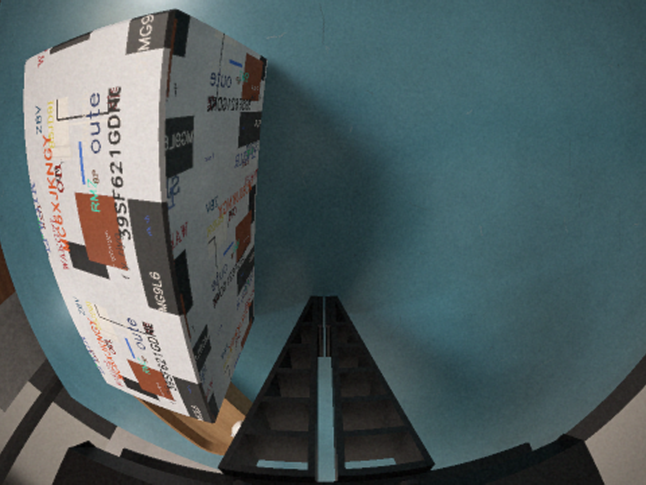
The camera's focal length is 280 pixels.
Would a 36 mm advance of the TCP along its approach vector fall short of the surface at (70, 341)? Yes or no?
no

Would a 10 mm advance of the TCP along its approach vector fall short of the surface at (24, 267)? Yes or no?
yes

On the wrist camera, does the arm need to shift up or down to be pointed dead at the box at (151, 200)?
Up, in the camera frame.

What's the approach distance from the fingertips to the surface at (320, 51)?
About 6 mm, forward only.

Aligning with the surface at (70, 341). Lateral correction? Vertical correction?
I'd say 229 mm to the left and 77 mm down.

